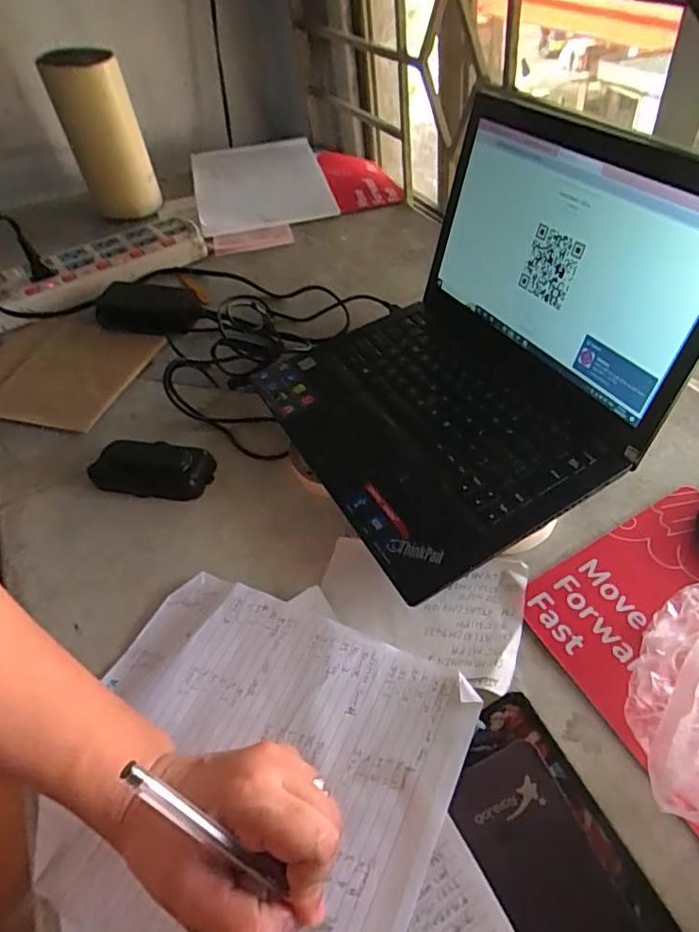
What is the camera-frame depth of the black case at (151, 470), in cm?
49.6
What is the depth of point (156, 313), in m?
0.64
